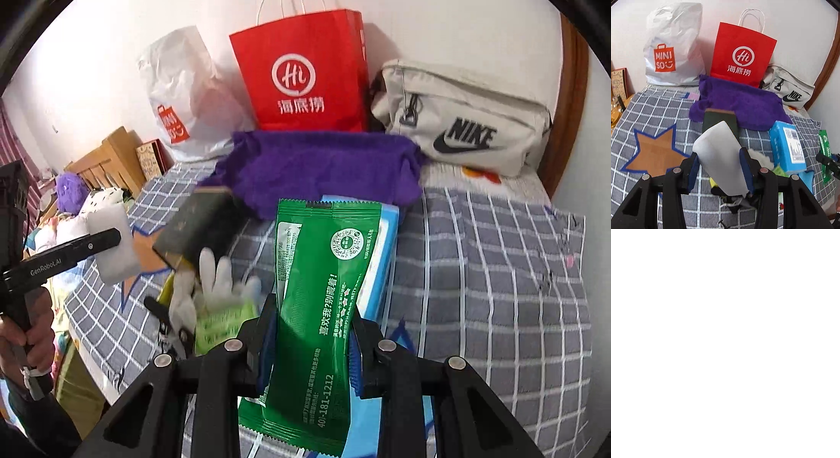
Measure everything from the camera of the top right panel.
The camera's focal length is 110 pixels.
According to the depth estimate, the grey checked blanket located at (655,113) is 28.2 centimetres from the camera.
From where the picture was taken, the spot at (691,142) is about 24.8 centimetres away.
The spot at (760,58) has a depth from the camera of 37.5 centimetres.
